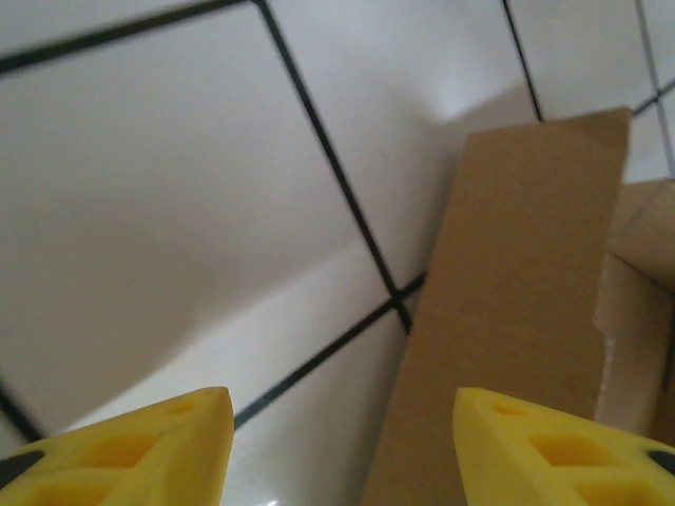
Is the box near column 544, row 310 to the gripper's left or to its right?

right

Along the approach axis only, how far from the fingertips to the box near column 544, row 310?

2.0 cm

